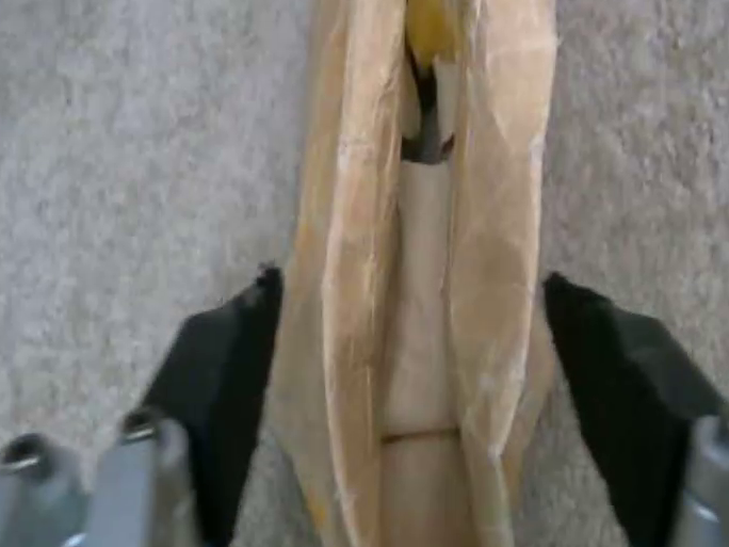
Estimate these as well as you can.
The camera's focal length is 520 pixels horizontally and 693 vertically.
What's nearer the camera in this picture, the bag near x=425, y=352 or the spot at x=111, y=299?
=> the bag near x=425, y=352
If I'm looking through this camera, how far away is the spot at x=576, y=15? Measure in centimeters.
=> 17.2cm
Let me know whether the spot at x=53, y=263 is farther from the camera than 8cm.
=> yes
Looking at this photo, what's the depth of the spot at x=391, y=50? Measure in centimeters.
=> 12.5cm
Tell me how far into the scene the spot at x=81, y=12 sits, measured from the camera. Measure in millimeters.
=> 197mm
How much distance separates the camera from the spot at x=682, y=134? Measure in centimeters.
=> 15.7cm
